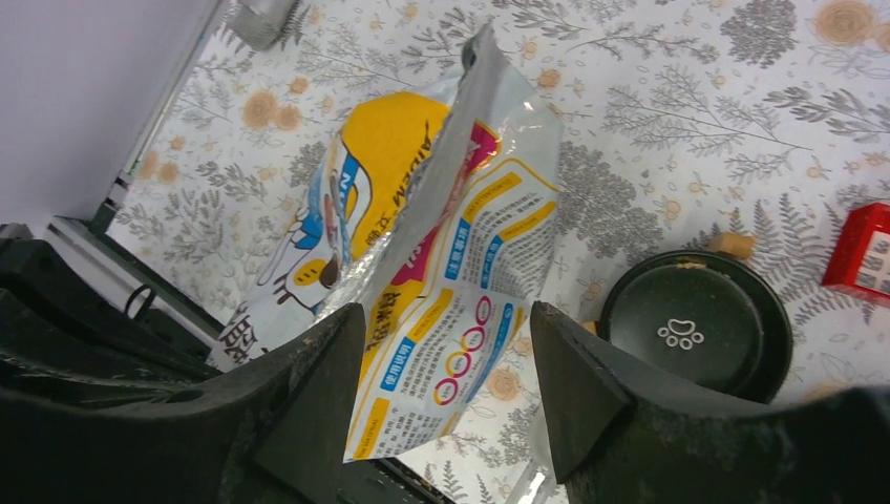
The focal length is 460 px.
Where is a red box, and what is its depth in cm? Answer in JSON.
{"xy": [857, 273], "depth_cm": 34.6}
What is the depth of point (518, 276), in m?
0.30
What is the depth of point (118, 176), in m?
0.60
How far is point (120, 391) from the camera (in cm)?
21.5
